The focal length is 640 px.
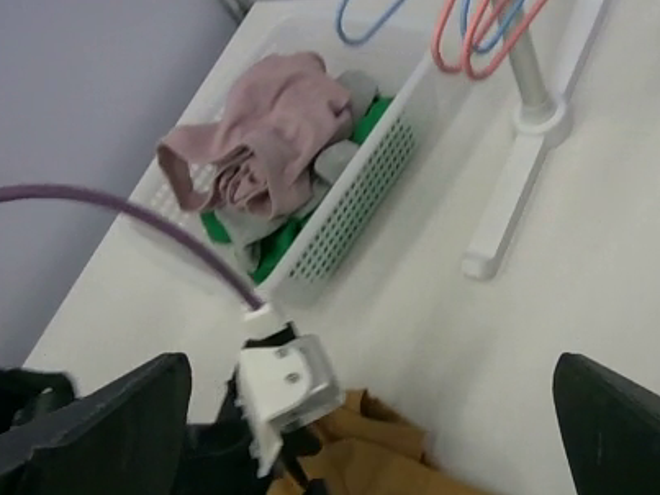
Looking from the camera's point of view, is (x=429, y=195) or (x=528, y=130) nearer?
(x=528, y=130)

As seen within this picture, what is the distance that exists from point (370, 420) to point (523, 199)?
0.254m

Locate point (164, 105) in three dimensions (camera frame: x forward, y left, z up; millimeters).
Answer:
(1028, 255, 218)

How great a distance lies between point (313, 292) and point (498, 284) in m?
0.190

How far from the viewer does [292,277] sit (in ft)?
1.996

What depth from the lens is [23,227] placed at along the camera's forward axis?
0.894 metres

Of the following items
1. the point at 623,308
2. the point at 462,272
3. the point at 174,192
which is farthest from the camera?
the point at 174,192

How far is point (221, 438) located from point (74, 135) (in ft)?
2.203

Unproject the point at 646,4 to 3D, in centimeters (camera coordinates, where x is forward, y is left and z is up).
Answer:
(66.9, -33.7, 25.9)

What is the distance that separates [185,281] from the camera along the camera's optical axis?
0.792 m

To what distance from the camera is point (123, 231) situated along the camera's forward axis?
908mm

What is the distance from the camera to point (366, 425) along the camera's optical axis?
0.527 metres

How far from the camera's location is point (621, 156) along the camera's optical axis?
58.8 cm

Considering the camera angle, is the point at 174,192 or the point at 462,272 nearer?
the point at 462,272

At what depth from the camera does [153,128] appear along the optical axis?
3.344ft

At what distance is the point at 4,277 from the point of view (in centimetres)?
88.5

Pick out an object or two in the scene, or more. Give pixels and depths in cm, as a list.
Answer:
- basket (354, 194): 63.7 cm

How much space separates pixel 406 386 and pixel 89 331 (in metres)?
0.455
